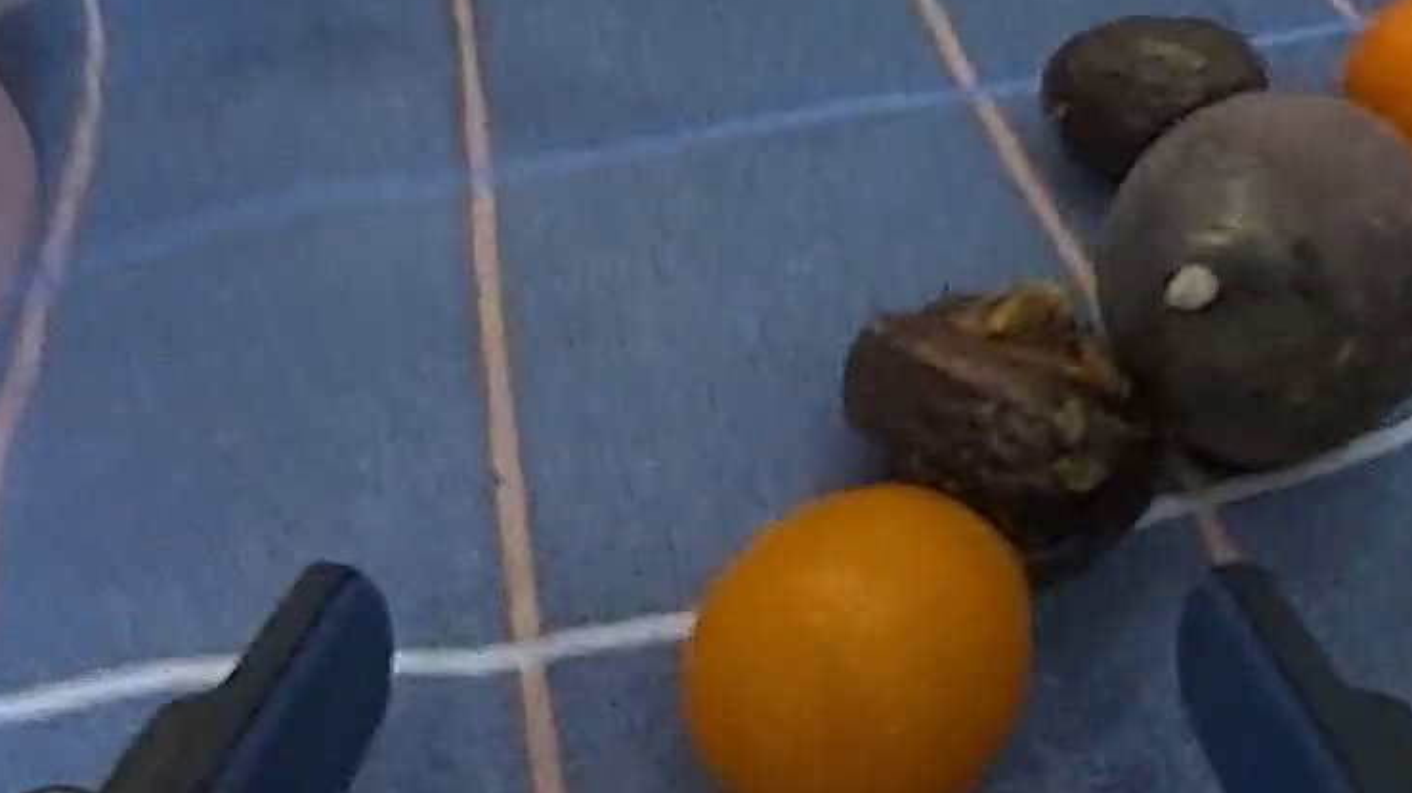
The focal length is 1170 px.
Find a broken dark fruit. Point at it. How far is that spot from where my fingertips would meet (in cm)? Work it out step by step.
Where the fingertips would meet: pixel (778, 573), depth ≈ 13.1 cm
Broken dark fruit: pixel (998, 415), depth ≈ 13.0 cm
Forward = object depth − fingertip depth = 13.0 − 13.1 = -0.1 cm
Right of the fingertips ≈ 2.5 cm
Down from the fingertips ≈ -1.8 cm
Total distance = √(forward² + right² + down²) = √((-0.1)² + 2.5² + (-1.8)²) = 3.1 cm
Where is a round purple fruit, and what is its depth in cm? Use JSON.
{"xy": [1284, 281], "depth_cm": 12.6}
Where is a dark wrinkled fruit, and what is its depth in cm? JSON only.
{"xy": [1151, 94], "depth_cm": 17.8}
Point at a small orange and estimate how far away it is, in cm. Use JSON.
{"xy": [858, 664], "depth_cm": 10.9}
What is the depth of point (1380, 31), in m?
0.180
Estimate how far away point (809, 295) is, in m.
0.178
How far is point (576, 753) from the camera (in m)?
0.128
